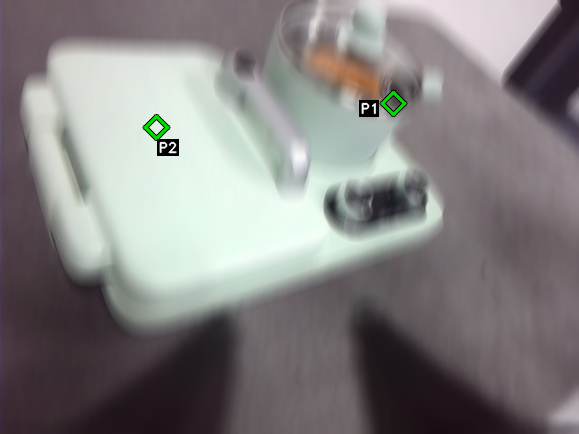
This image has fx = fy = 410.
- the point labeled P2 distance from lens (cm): 33.0
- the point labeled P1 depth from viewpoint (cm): 36.8
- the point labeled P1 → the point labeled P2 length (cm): 20.5
